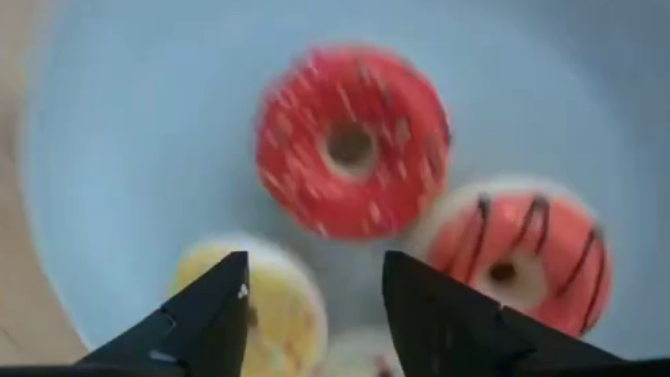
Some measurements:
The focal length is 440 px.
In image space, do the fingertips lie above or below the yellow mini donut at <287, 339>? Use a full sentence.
In the 2D image, the fingertips are above the yellow mini donut at <287, 339>.
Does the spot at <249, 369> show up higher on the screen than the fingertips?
No.
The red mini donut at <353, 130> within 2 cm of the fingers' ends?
No.
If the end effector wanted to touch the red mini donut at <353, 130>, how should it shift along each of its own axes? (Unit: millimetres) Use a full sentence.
It's 7 mm right, 34 mm up and 13 mm forward in the gripper's frame.
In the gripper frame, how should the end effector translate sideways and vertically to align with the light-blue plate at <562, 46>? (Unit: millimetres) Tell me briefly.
Go 61 mm right and 54 mm up.
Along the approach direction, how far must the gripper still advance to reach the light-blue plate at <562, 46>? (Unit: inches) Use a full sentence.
Depth-wise, along the approach, the light-blue plate at <562, 46> lies in front of the fingers by 0.9 in.
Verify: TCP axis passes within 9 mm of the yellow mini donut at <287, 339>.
No.
